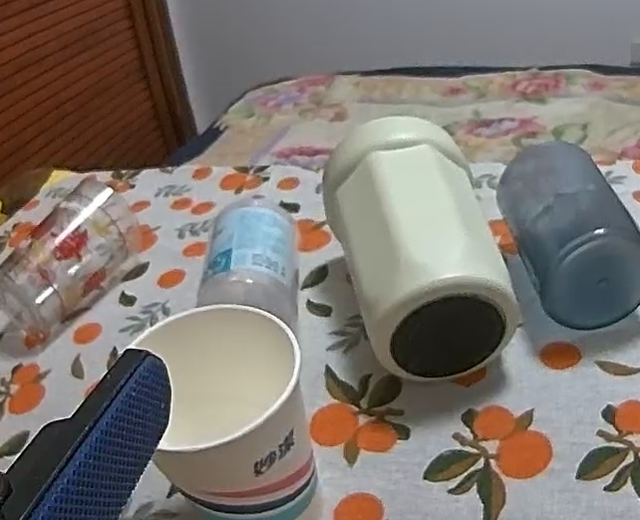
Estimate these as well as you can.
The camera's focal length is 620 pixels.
1. I need the actual distance from the spot at (348, 167) to the spot at (64, 324), not the on-screen one. Answer in inches.
8.7 in.
2. What's the camera-distance offset of the spot at (622, 352) beyond the spot at (213, 481), in inches?
3.3 in.
3. Judging by depth only, is the spot at (133, 378) nearer to the viewer than the spot at (64, 324)? Answer yes or no.
Yes.
4. Please tell me the depth of the spot at (348, 167) as seen from the camera. Answer in inches.
13.2 in.
5. Is the spot at (592, 40) located more distant from the camera compared to the spot at (216, 87)? Answer yes or no.
No.
